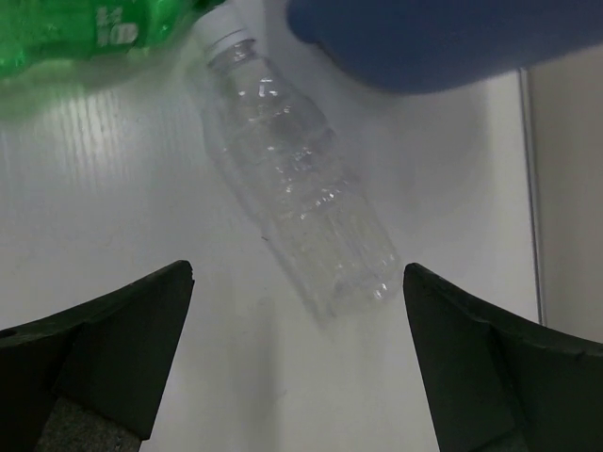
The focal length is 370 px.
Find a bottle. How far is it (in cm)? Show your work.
Position in the image: (270, 141)
Opposite edges: (195, 25), (376, 304)
Apparent size = √((376 - 195)² + (304 - 25)²) = 333 px
True size ≈ 24.4 cm
Distance = focal length · true size / apparent size = 370 · 24.4 / 333 = 27.1 cm
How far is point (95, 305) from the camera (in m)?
0.096
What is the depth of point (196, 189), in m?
0.239
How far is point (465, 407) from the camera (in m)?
0.089
